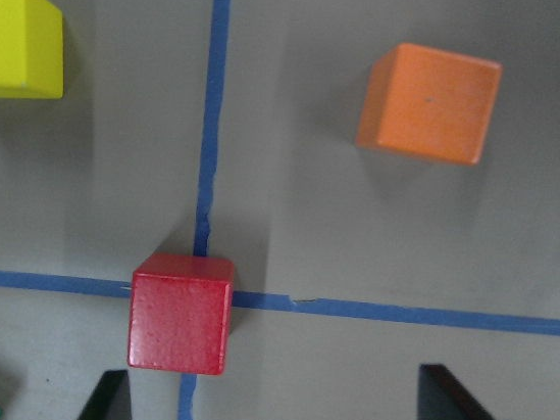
In reality, the small matte red block at (x=180, y=306) is 1.9 in wide.
